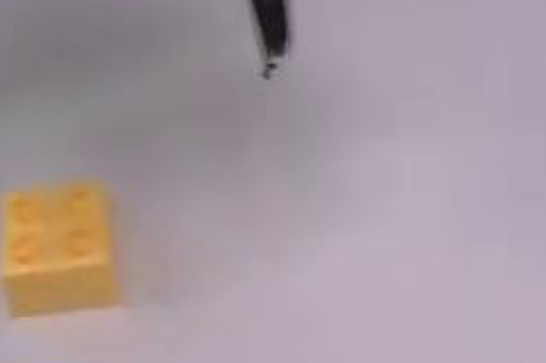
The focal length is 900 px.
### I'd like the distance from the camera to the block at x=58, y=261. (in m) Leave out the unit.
0.258

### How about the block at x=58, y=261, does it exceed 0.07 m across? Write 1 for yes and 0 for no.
0

